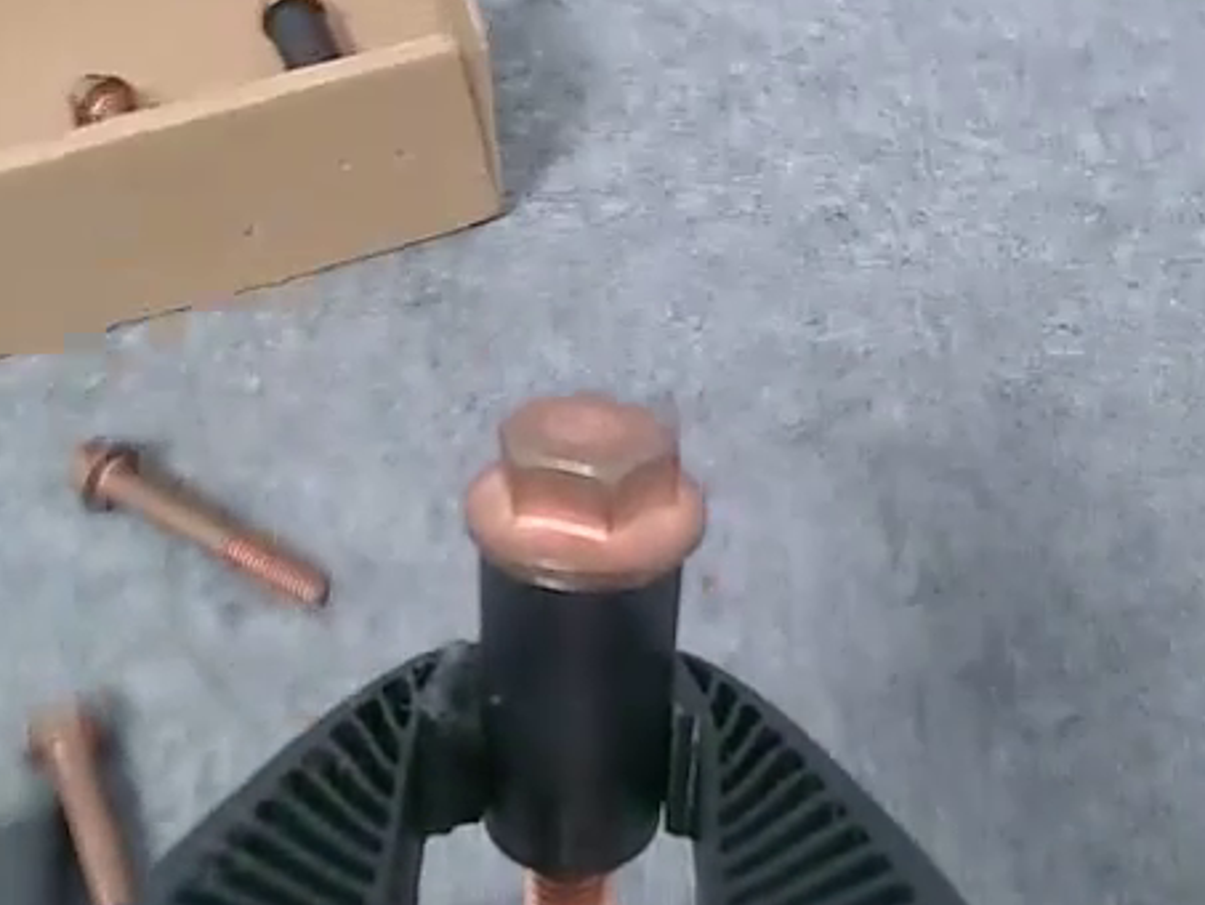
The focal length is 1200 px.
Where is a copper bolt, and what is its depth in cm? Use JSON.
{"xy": [113, 480], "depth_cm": 30.7}
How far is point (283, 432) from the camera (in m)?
0.324
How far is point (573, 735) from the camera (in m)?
0.114
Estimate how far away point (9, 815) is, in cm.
28.4
